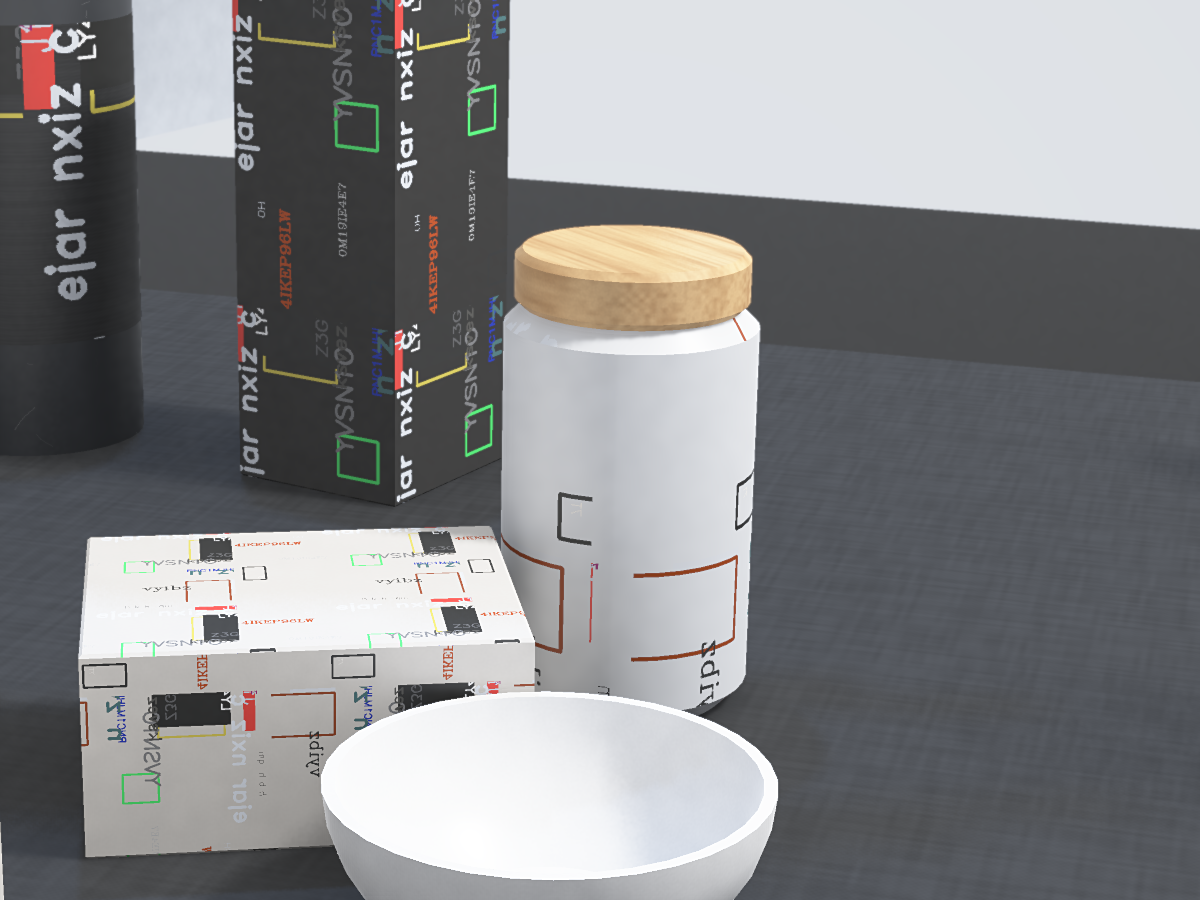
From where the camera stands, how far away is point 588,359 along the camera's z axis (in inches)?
25.90

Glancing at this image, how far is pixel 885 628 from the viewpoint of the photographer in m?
0.767

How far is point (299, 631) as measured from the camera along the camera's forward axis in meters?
0.611

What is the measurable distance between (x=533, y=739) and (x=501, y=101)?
32.8 cm

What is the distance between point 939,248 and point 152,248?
1.428 m

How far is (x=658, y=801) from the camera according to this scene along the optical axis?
60.2 centimetres

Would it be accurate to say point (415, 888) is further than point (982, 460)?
No

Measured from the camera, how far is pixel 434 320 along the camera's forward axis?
2.843 feet

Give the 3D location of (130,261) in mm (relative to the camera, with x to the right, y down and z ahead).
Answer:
(-166, -67, 920)

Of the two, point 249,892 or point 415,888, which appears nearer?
point 415,888

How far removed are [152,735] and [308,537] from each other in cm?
9.1

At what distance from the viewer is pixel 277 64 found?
2.773ft

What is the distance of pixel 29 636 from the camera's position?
74.5 centimetres

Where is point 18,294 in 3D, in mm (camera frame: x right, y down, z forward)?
(-200, -53, 894)

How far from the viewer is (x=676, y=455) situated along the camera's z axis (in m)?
0.665

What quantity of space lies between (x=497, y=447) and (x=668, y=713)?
32.4cm

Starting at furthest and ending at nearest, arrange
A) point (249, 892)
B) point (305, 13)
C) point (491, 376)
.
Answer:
1. point (491, 376)
2. point (305, 13)
3. point (249, 892)
